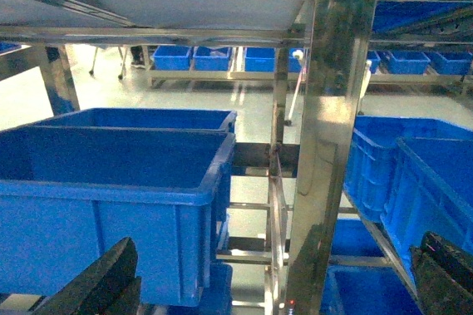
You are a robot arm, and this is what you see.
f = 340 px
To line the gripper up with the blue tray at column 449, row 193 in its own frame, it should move 23.7cm to the right and 15.6cm down.
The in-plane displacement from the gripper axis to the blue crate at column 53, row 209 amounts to 23.8cm to the left and 16.9cm down.
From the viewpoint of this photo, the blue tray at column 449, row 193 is 40.6cm away.
